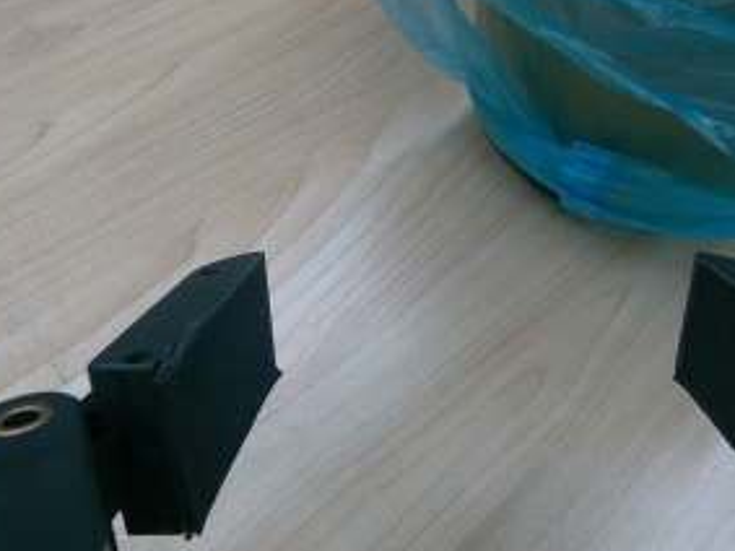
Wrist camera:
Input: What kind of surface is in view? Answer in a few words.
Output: A light wood-grain surface
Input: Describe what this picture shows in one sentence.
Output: Two black gripper fingers reach over a pale wood-grain surface, with a rounded object covered in thin blue plastic at the top right.
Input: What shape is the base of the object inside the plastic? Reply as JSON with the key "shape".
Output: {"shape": "round"}
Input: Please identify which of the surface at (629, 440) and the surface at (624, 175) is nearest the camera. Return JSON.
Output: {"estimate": "surface at (629, 440)"}
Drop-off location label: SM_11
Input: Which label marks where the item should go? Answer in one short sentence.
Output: The item should go to SM_11.
